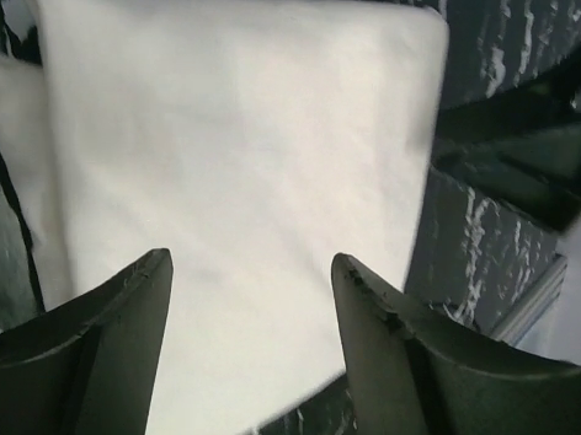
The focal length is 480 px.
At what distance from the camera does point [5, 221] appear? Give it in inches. 6.7 in
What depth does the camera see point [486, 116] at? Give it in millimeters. 341 mm
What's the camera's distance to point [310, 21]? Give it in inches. 8.4 in
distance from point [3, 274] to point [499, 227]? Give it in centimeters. 49.1 cm
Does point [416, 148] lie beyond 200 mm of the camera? Yes
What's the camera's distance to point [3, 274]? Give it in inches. 7.0 in
